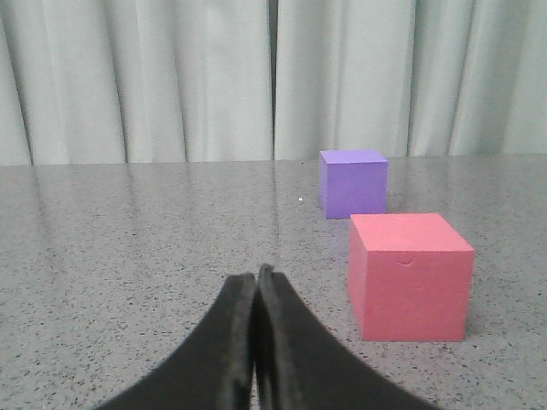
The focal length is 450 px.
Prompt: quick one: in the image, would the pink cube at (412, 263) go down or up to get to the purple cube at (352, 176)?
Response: up

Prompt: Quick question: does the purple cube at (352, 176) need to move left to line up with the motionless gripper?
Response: yes

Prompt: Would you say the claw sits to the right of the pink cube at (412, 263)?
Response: no

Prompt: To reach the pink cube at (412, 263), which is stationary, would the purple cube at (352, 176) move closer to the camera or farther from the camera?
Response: closer

